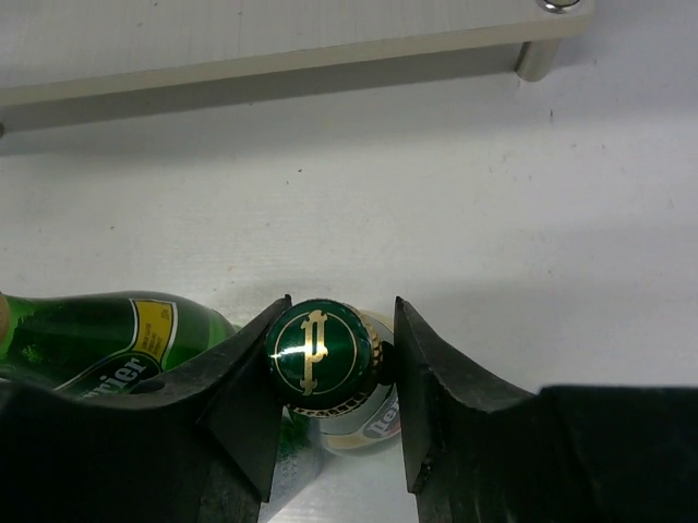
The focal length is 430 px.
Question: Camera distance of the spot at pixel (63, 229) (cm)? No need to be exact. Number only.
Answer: 33

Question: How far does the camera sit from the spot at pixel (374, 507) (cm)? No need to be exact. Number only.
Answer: 25

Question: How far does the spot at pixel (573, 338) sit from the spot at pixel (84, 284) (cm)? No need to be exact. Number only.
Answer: 34

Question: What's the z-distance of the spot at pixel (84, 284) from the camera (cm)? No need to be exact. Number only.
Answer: 31

